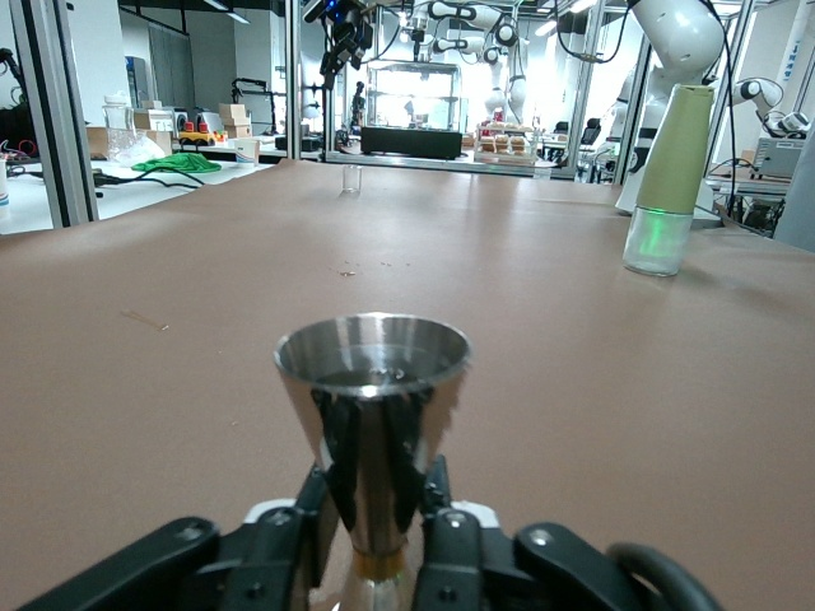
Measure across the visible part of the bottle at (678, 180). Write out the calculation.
Actual size ≈ 6.8 cm
Endpoints: (644, 172), (699, 186)
Apparent size = √((699 - 644)² + (186 - 172)²) = 57 px
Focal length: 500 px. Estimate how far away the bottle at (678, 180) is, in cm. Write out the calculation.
Distance = focal length × actual size / apparent size = 500 × 6.8 / 57 = 59.6 cm
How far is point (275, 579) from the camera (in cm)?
8.8
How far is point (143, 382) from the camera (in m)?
0.320
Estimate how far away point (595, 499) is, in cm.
24.5
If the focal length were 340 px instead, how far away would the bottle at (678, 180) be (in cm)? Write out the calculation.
Distance = focal length × actual size / apparent size = 340 × 6.8 / 57 = 40.6 cm
